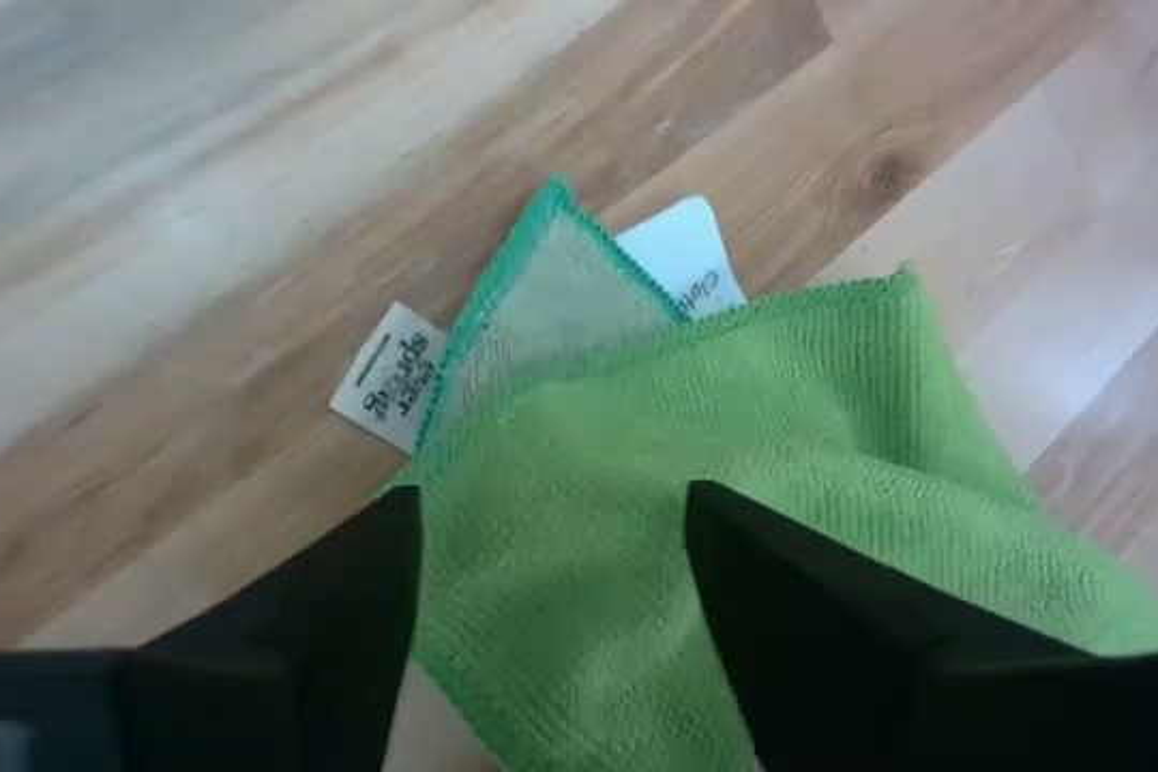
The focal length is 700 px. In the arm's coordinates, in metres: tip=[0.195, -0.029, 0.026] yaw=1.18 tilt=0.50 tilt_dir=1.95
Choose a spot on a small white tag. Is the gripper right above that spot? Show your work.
Small white tag: pixel (382, 395)
Spot straight below the gripper: (514, 500)
Gap right in the picture ~ -0.019 m
Gap up in the picture ~ 0.018 m
Picture right, in the arm's axes = (cos(yaw), sin(yaw)) = (cos(1.18), sin(1.18)) = (0.381, 0.925)
Picture up, in the arm's axes = (-sin(yaw), cos(yaw)) = (-0.925, 0.381)
Move = gap right * picture right + gap up * picture up = -0.019 * (0.381, 0.925) + 0.018 * (-0.925, 0.381) = (-0.024, -0.011) m
Goal = tip + move = (0.195, -0.029) + (-0.024, -0.011) = (0.171, -0.040) m
Distance to move = sqrt((-0.024)**2 + (-0.011)**2) = 0.026 m
Lined up (within 0.02 m)? 0.026 >= 0.02, so no
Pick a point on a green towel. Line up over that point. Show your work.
Green towel: pixel (792, 397)
Spot straight below the gripper: (514, 500)
Gap right in the picture ~ 0.069 m
Gap up in the picture ~ 0.017 m
Picture right, in the arm's axes = (cos(yaw), sin(yaw)) = (cos(1.18), sin(1.18)) = (0.381, 0.925)
Picture up, in the arm's axes = (-sin(yaw), cos(yaw)) = (-0.925, 0.381)
Move = gap right * picture right + gap up * picture up = 0.069 * (0.381, 0.925) + 0.017 * (-0.925, 0.381) = (0.011, 0.070) m
Goal = tip + move = (0.195, -0.029) + (0.011, 0.070) = (0.206, 0.041) m
Distance to move = sqrt(0.011**2 + 0.070**2) = 0.071 m
Lined up before moving (within 0.02 m)? 0.071 >= 0.02, so no
